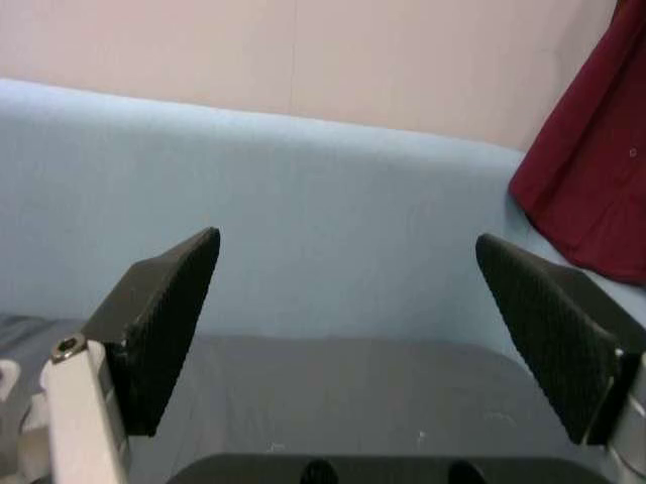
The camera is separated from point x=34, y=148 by 64.1 centimeters.
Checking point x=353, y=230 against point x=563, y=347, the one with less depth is point x=563, y=347.
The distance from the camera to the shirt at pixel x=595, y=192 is 74.9 centimeters.
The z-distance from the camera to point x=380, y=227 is 76.6 centimeters.
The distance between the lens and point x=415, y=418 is 64.1 centimeters.
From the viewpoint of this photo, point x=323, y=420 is 62.0 centimeters away.
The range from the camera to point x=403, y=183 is 74.7 centimeters.
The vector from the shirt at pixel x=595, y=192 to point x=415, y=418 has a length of 57.7 centimeters.
